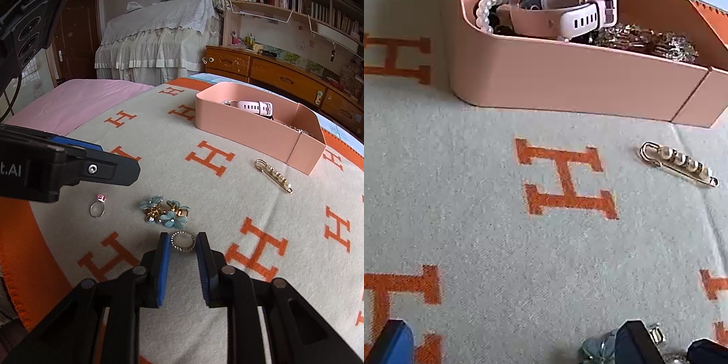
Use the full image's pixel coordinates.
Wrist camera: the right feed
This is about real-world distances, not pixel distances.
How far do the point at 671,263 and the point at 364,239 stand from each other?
14.3 centimetres

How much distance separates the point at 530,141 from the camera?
0.213 m

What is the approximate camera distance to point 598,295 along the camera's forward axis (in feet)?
0.573

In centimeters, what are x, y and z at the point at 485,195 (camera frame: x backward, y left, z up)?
(-18.6, 2.7, -0.6)

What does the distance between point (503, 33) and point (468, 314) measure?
16.5cm

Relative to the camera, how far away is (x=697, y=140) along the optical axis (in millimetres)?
262

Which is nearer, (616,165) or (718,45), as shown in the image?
(616,165)

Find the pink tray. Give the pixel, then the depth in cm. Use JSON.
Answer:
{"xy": [579, 84], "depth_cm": 21.9}

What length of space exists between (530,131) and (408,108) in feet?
0.209

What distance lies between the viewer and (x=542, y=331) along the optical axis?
0.516 feet

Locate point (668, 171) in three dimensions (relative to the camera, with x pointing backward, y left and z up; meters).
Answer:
(-0.234, -0.070, 0.007)

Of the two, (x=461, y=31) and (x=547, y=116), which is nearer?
(x=461, y=31)

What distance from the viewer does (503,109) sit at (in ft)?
0.725

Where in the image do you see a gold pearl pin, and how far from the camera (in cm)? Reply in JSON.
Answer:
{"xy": [680, 163], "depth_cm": 23.7}

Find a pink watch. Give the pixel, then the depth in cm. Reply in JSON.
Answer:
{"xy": [565, 12], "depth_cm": 21.3}

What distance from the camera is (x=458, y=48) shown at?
0.648 ft

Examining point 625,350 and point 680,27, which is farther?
point 680,27

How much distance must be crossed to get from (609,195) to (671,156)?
53mm

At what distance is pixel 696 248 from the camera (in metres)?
0.208

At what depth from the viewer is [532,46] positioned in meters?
0.190
